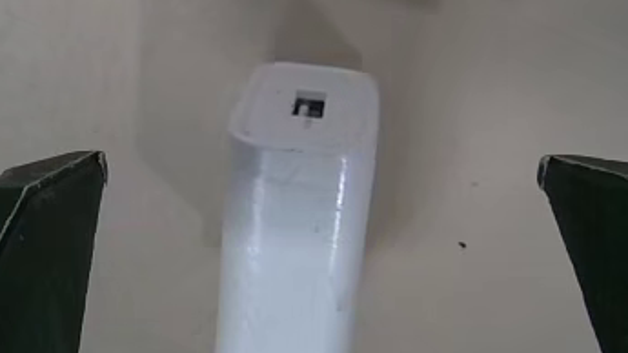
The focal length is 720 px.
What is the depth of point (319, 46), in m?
0.14
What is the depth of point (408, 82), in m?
0.14
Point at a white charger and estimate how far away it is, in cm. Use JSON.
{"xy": [297, 231], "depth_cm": 11.6}
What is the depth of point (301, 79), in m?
0.13
